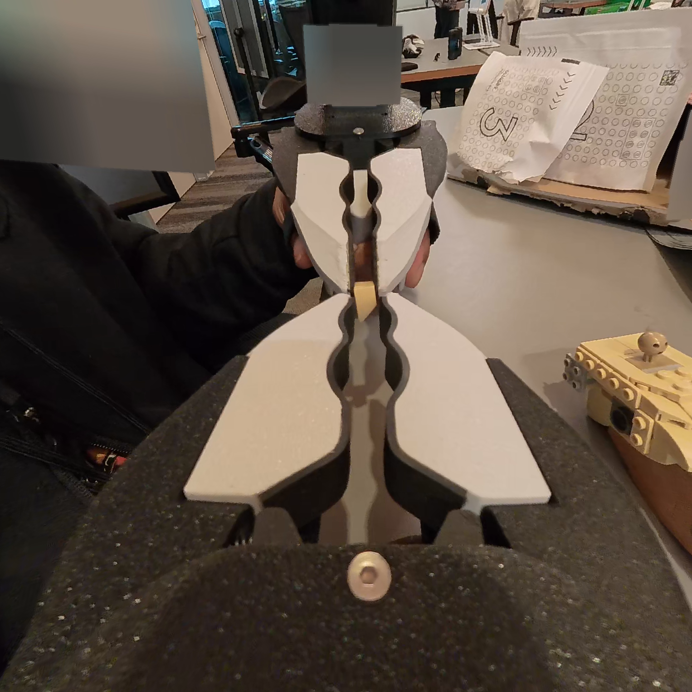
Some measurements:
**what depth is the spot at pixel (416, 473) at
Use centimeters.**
7 centimetres

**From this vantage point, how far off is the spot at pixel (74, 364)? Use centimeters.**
22 centimetres

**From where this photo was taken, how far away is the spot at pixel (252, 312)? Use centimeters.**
33 centimetres

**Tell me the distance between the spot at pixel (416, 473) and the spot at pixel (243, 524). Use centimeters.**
3 centimetres

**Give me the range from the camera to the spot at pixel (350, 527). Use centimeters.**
17 centimetres

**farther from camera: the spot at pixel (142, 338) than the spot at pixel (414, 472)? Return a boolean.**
True

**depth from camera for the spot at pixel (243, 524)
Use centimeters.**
6 centimetres

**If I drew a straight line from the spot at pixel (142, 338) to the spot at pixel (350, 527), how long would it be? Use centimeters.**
22 centimetres

